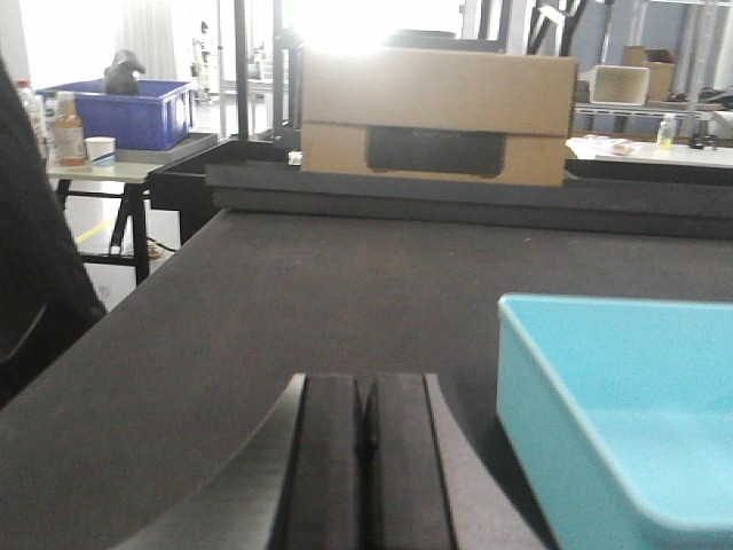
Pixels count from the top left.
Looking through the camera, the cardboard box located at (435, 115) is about 37.9 inches away.
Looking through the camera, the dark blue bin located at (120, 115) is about 59.1 inches away.
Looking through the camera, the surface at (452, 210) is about 38.8 inches away.
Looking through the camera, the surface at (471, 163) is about 38.9 inches away.
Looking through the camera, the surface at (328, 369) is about 20.8 inches away.
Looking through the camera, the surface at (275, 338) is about 22.8 inches away.
